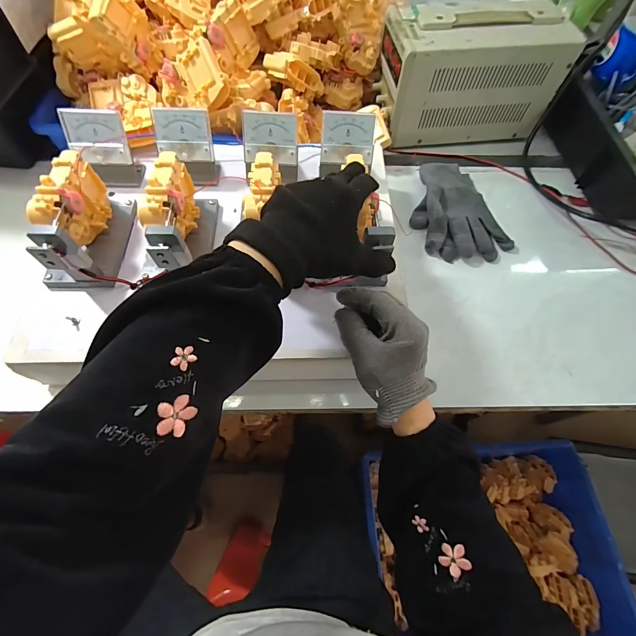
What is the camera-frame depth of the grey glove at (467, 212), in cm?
50.3
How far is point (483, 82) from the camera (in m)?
0.48
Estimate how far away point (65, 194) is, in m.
0.33
